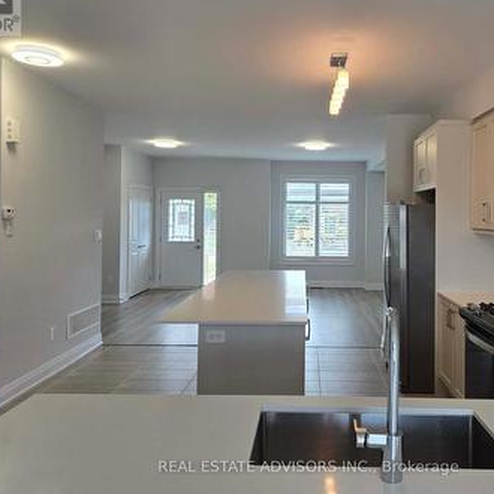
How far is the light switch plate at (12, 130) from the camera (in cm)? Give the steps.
Edges: (12, 117), (11, 145)
True size ≈ 20.6 cm
Size in pixels = √((12 − 11)² + (145 − 117)²) = 28 px
Focal length ≈ 480 px
Depth = focal length × true size ÷ size in pixels = 480 × 20.6 ÷ 28 = 353.1 cm
